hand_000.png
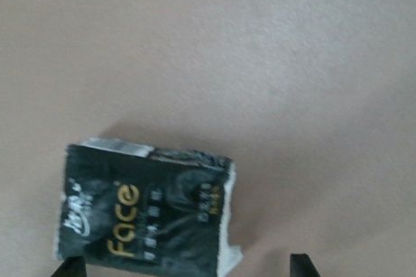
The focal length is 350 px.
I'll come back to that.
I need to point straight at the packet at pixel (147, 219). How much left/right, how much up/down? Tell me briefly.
It needs 1.4 centimeters left and 3.0 centimeters up.
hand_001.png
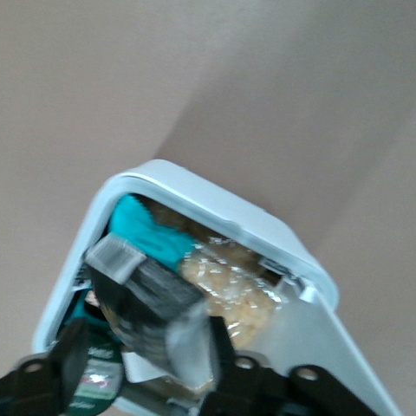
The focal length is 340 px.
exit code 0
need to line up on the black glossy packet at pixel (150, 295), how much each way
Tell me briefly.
Slide 0.2 centimeters right and 2.1 centimeters up.
